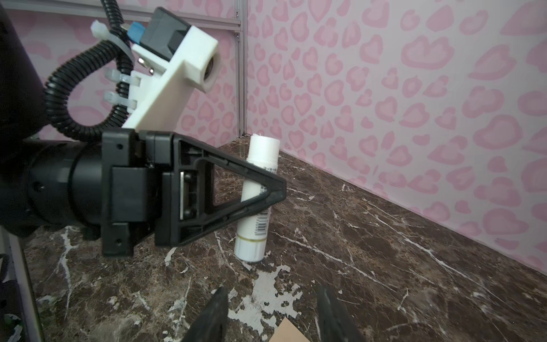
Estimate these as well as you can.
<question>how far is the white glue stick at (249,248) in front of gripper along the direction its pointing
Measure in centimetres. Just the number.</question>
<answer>4.4</answer>
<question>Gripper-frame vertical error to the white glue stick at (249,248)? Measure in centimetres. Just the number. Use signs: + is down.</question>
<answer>2.6</answer>
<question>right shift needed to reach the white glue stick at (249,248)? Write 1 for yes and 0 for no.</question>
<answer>0</answer>
